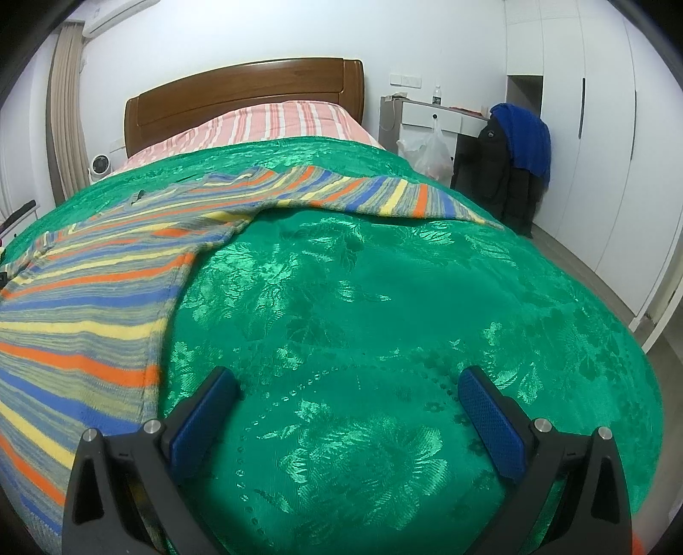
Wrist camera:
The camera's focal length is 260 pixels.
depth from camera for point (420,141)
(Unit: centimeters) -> 135.9 cm or so.
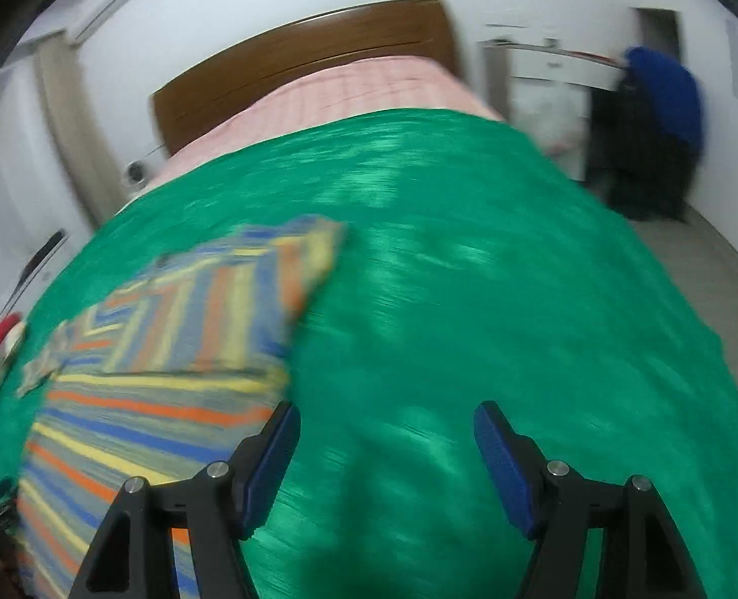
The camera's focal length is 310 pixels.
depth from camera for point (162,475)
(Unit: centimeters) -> 13.8 cm or so.
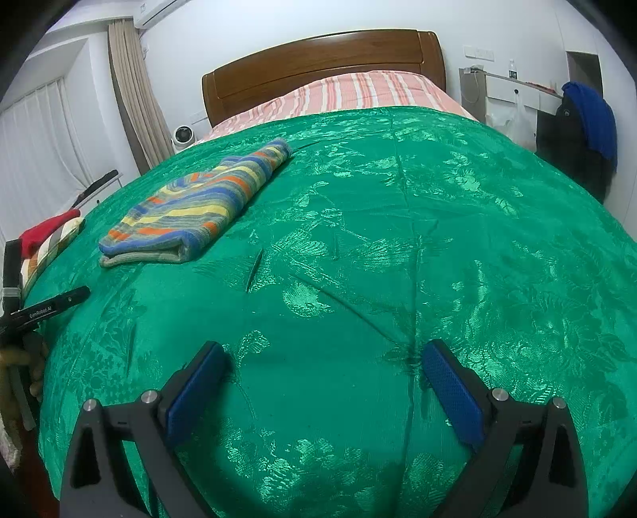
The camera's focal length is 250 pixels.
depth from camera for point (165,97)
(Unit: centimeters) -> 153.2 cm or so.
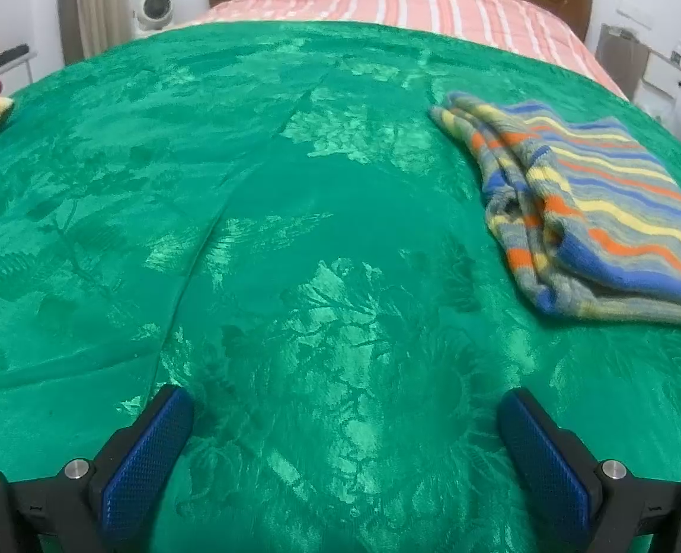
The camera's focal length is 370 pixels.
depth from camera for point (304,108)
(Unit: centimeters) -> 25.7 cm or so.
